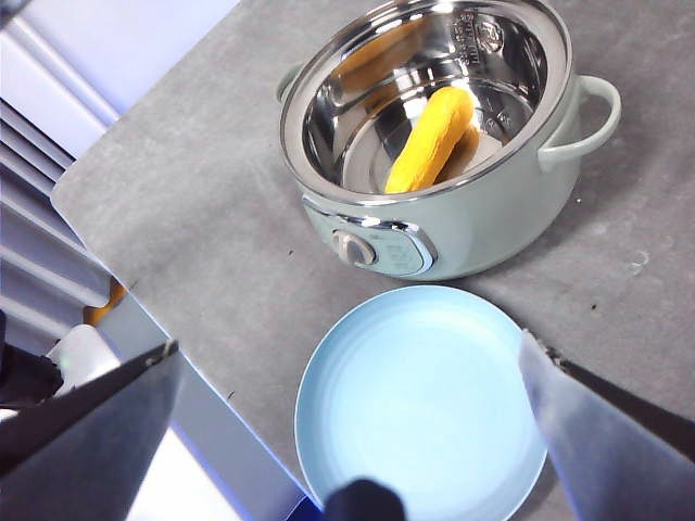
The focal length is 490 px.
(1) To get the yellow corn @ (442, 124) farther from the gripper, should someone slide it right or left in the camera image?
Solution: right
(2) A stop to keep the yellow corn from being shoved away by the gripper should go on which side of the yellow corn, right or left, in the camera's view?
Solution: right
